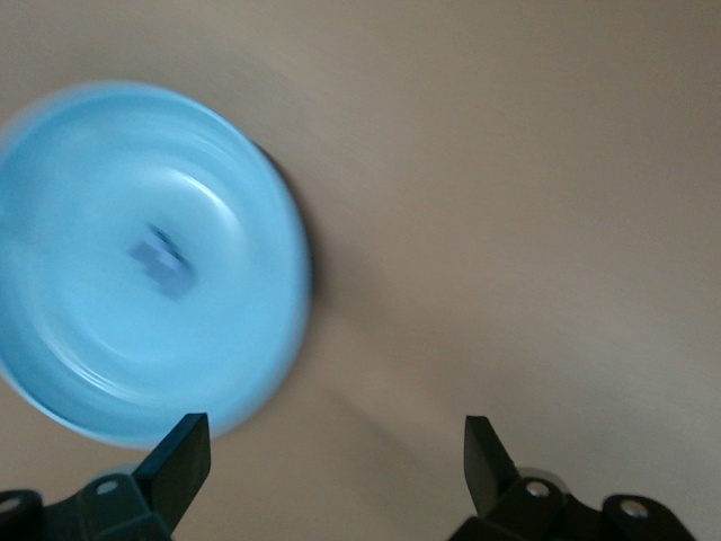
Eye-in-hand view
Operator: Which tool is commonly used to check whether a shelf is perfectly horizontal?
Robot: A spirit level
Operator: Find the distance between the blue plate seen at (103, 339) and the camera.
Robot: About 265 mm.
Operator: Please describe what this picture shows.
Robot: The picture shows a round, light blue dish with a small, darker blue shape near its middle, on a plain beige-brown surface, with two black gripper fingers at the bottom edge.
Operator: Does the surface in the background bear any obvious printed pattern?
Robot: No, it appears plain, with only soft shading.
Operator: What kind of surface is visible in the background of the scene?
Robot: It is a plain, beige-brown surface.
